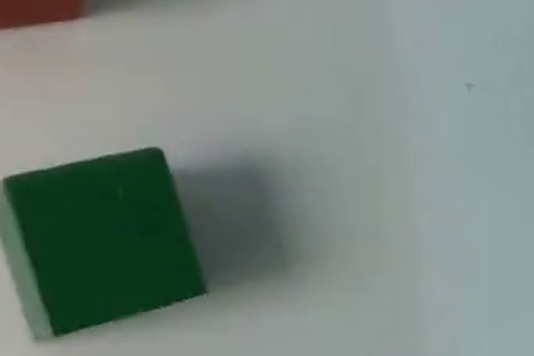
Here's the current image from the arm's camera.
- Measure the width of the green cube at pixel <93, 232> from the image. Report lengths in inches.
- 2.3 in
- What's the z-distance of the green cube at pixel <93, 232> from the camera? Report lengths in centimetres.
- 29.4 cm
